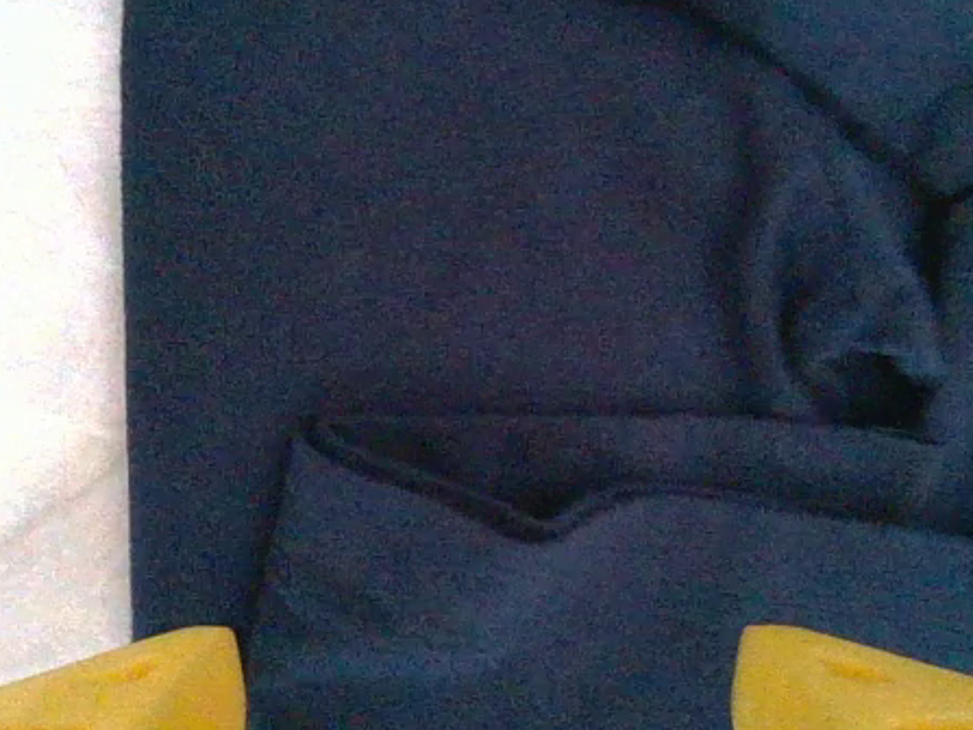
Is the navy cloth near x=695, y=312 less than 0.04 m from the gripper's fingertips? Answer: No
